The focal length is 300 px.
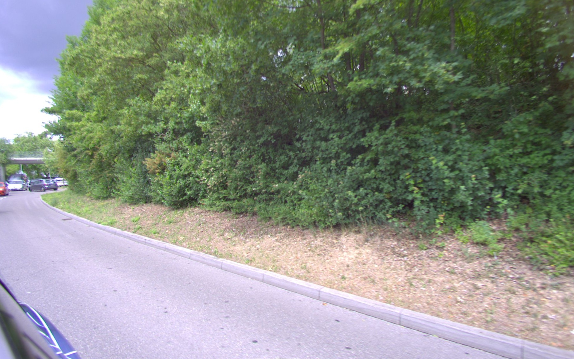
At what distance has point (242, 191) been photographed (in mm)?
7513

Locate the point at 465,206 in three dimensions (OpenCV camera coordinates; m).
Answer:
(2.63, 0.39, 4.29)

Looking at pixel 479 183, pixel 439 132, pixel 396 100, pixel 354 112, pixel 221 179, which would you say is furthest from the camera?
pixel 221 179

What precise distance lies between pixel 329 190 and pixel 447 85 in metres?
2.33

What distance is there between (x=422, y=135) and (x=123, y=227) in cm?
813

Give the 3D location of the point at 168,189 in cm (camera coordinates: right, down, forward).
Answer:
(-338, 32, 884)

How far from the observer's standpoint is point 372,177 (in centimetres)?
487

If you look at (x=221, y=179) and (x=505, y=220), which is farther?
(x=221, y=179)

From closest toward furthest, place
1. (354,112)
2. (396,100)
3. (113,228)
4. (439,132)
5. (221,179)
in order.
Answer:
(439,132) < (396,100) < (354,112) < (221,179) < (113,228)

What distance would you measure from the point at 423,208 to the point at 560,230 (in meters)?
1.69

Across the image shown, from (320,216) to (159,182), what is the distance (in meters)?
6.48

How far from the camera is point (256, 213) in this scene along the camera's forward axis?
23.6 feet

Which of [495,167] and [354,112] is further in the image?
[354,112]

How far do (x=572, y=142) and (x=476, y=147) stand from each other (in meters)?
1.10

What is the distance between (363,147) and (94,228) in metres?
8.76

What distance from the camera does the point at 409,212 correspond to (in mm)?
4804

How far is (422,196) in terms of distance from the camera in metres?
4.24

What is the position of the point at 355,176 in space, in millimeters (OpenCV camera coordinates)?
(1260, -26, 5123)

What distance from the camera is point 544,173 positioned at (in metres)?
3.97

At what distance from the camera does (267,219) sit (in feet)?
21.9

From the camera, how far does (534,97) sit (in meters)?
5.87

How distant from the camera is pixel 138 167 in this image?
10.7 meters

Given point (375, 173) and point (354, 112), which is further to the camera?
point (354, 112)
